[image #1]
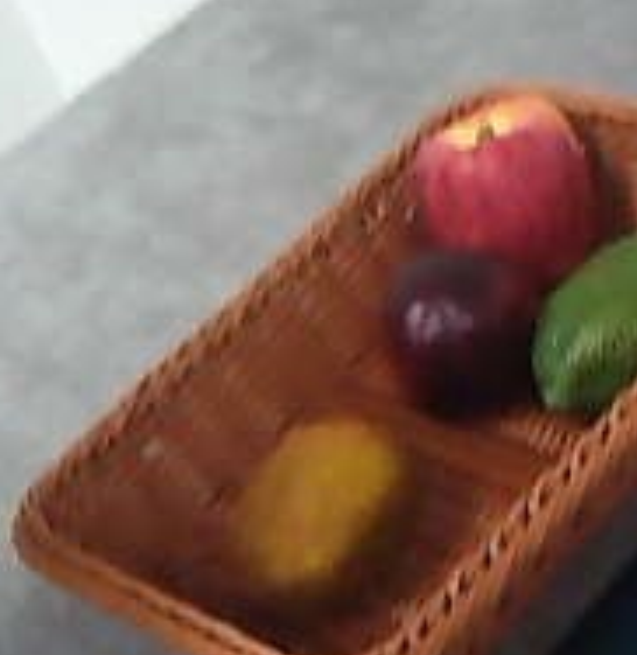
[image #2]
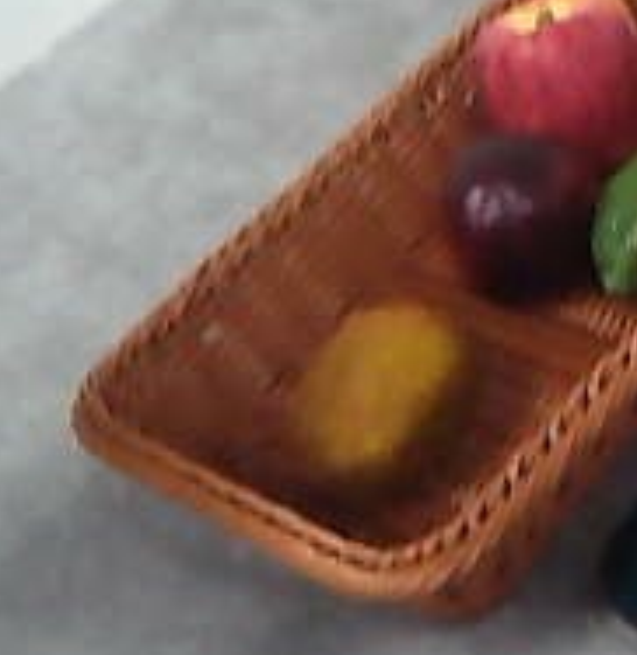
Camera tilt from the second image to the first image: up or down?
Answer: up
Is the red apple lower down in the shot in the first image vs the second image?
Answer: yes
